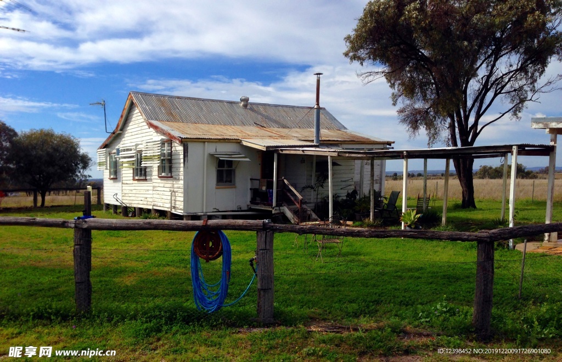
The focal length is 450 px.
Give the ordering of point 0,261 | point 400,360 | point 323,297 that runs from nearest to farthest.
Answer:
1. point 400,360
2. point 323,297
3. point 0,261

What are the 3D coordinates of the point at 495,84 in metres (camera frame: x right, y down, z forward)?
(9.58, -4.32, 20.11)

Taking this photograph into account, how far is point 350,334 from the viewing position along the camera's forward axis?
200 inches

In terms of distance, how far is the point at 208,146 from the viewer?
51.3ft

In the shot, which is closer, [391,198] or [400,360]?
[400,360]

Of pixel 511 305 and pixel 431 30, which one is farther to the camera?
pixel 431 30

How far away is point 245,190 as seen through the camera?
16.7m

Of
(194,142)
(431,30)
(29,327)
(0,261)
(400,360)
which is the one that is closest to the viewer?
(400,360)

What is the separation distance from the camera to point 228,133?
17203mm

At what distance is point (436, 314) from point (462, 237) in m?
1.06

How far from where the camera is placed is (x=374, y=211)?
16.0m

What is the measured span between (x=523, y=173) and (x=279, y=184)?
48.1 metres

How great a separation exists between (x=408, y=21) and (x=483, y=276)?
16029 millimetres

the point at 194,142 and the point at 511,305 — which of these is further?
the point at 194,142

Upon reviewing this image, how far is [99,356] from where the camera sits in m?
4.68

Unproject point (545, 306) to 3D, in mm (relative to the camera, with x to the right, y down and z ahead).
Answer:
(3290, 1568, 5617)

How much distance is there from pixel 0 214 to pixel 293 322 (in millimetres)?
20753

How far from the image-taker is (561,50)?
1903 centimetres

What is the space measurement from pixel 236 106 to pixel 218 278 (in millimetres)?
15277

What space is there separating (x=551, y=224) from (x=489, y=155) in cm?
804

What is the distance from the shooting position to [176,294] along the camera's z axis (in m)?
6.64

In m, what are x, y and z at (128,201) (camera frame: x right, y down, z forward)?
(-6.48, 0.87, 19.14)

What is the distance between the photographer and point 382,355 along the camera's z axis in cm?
478
